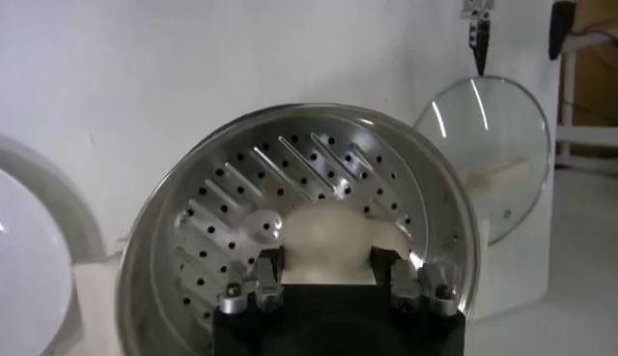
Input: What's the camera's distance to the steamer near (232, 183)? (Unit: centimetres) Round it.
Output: 29 centimetres
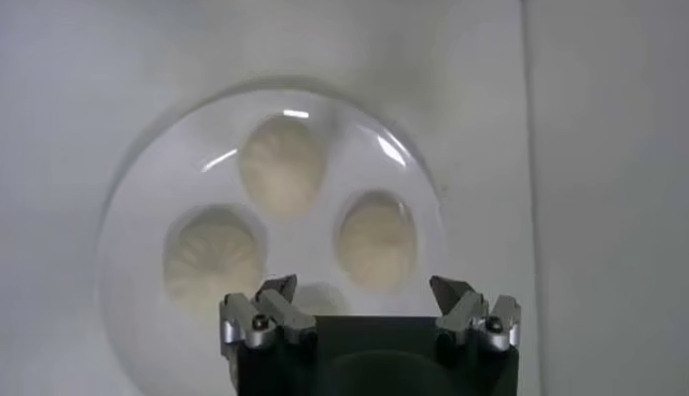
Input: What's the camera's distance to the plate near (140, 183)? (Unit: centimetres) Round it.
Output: 29 centimetres
